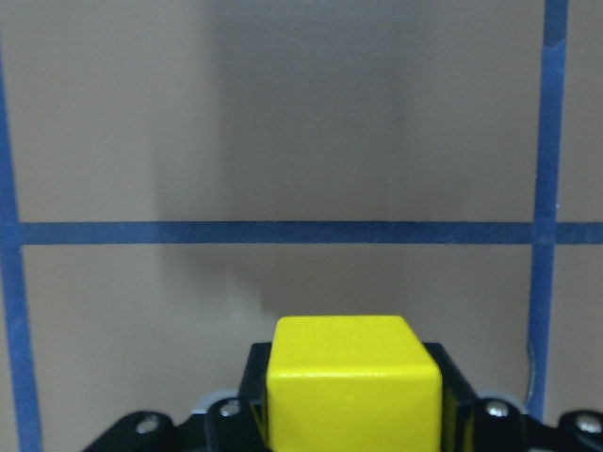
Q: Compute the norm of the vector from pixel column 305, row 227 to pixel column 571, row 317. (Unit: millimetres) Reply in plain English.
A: Going straight from pixel column 305, row 227 to pixel column 571, row 317 covers 129 millimetres.
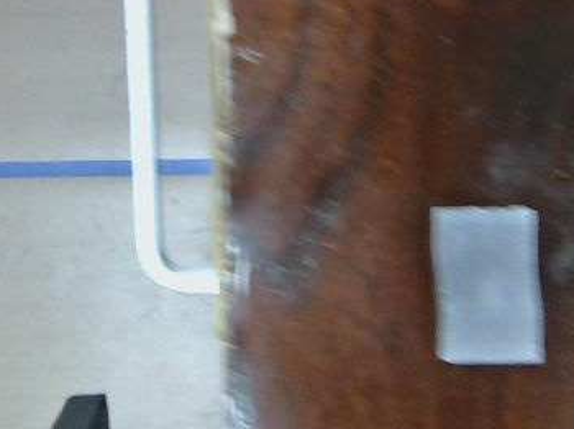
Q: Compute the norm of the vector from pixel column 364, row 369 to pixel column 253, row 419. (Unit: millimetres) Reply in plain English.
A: Going straight from pixel column 364, row 369 to pixel column 253, row 419 covers 42 millimetres.
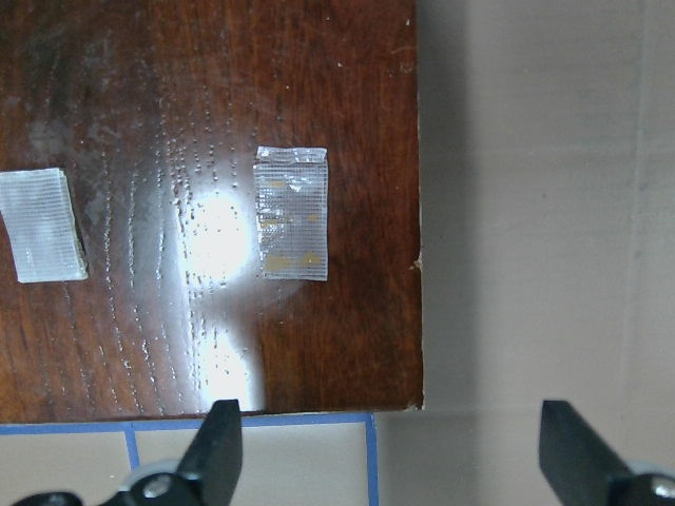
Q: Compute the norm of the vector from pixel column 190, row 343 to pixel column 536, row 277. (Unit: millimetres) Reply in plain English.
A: Going straight from pixel column 190, row 343 to pixel column 536, row 277 covers 314 millimetres.
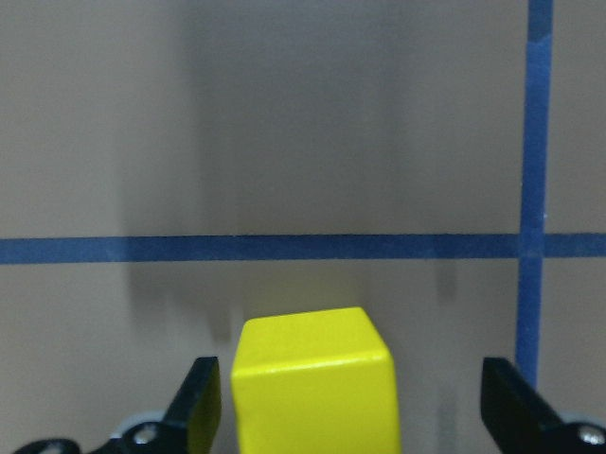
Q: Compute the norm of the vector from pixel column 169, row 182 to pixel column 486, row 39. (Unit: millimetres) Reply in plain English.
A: Going straight from pixel column 169, row 182 to pixel column 486, row 39 covers 136 millimetres.
